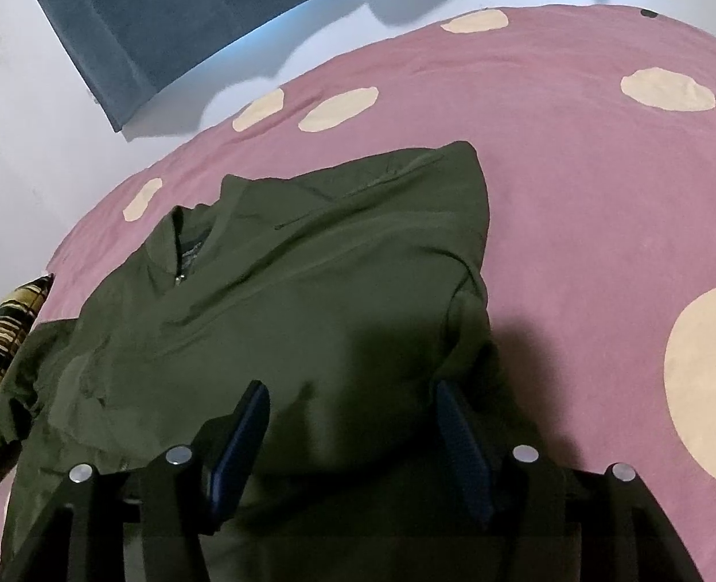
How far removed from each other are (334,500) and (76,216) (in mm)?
1385

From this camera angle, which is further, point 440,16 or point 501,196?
point 440,16

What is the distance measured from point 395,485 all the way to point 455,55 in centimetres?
45.4

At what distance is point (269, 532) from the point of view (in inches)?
4.83

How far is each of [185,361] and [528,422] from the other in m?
0.193

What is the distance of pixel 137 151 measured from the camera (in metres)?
0.833

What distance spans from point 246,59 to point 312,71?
289mm

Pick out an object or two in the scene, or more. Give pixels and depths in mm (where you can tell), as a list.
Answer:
- blue curtain [217,1]
- small olive green jacket [308,294]: 185 mm
- pink bedsheet [584,167]: 181 mm

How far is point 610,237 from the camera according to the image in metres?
0.147

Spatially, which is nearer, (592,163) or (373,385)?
(373,385)

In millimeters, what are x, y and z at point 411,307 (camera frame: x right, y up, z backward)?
(24, -7, -157)

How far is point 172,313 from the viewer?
0.770 feet

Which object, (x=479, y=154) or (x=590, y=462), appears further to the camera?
(x=479, y=154)

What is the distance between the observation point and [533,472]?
6.4 centimetres

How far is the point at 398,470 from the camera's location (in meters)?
0.126

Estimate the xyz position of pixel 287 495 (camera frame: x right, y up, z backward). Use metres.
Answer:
(-0.030, -0.087, -0.132)

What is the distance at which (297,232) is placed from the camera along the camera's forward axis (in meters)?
0.221

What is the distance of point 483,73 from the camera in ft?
1.028
